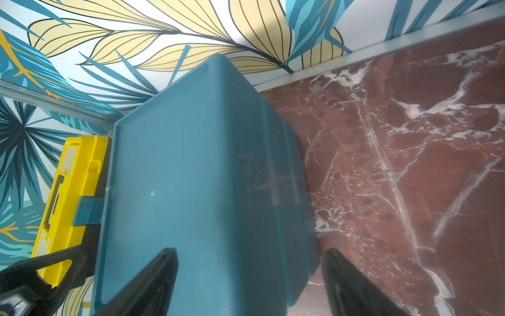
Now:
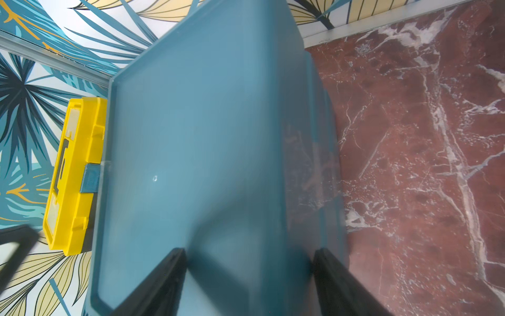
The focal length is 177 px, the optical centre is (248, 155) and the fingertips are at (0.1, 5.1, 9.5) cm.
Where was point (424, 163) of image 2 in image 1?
[366, 173]
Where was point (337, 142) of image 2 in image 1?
[302, 161]
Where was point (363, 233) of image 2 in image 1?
[328, 236]
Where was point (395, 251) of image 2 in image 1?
[354, 249]
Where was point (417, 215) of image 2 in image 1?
[366, 215]
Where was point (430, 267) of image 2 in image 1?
[381, 258]
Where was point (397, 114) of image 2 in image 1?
[343, 136]
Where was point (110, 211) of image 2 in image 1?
[112, 227]
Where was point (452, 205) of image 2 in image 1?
[389, 204]
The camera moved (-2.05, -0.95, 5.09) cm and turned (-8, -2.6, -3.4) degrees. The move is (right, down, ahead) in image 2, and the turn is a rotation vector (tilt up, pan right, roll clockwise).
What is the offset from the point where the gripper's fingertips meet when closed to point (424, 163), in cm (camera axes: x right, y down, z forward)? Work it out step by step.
In image 1: (366, 173)
Lens distortion: small
With the camera's turn undone = (366, 173) rotated by (8, 2.6, 3.4) degrees = (376, 156)
Shift in x = 376 − 424 = -48 px
Pixels from centre = 376 − 248 = 128 px
Depth = (focal length × move right − pixels from centre × move ahead) ÷ shift = (177 × (-2.05) − 128 × 5.09) ÷ (-48) = (-362.85 − 651.52) ÷ (-48) = -1014.37 ÷ (-48) = 21.1 cm
Right of the camera = (x − centre x) × depth ÷ focal length = (424 − 248) × 21.1 ÷ 177 = 21.0 cm
Down from the camera = (y − centre y) × depth ÷ focal length = (163 − 155) × 21.1 ÷ 177 = 1.0 cm
From the fingertips = (right, down, depth) − fingertips = (21.0, 1.0, 21.1) − (0.1, 5.1, 9.5) = (20.9, -4.1, 11.6) cm
Between the fingers? no
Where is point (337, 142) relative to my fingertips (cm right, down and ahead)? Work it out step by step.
In image 1: (302, 161)
Lens distortion: small
With the camera's turn undone = (302, 161) rotated by (8, 2.6, 3.4) degrees = (311, 140)
Shift in x = 311 − 337 = -26 px
Pixels from centre = 311 − 248 = 63 px
Depth = (focal length × move right − pixels from centre × move ahead) ÷ shift = (177 × (-2.05) − 63 × 5.09) ÷ (-26) = (-362.85 − 320.67) ÷ (-26) = -683.52 ÷ (-26) = 26.3 cm
Right of the camera = (x − centre x) × depth ÷ focal length = (337 − 248) × 26.3 ÷ 177 = 13.2 cm
Down from the camera = (y − centre y) × depth ÷ focal length = (142 − 155) × 26.3 ÷ 177 = -1.9 cm
From the fingertips = (right, down, depth) − fingertips = (13.2, -1.9, 26.3) − (0.1, 5.1, 9.5) = (13.1, -7.0, 16.8) cm
Between the fingers? no
